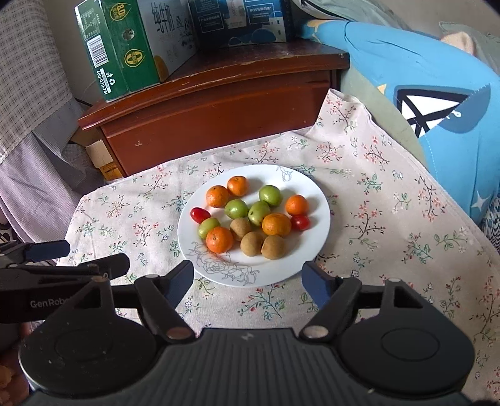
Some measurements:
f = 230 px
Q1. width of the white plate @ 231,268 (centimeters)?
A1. Close to 20.5 cm.

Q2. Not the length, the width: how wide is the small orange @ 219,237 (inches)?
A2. About 1.3 in, judging by the image.

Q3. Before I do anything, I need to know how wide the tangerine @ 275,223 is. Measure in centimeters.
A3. The tangerine @ 275,223: about 3.5 cm.

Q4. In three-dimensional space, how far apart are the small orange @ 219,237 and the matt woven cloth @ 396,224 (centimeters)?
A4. Best guess: 23.7 cm.

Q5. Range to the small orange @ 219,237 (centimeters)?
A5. Approximately 27.2 cm.

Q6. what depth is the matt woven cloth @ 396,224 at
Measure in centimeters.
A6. Somewhere near 26.9 cm.

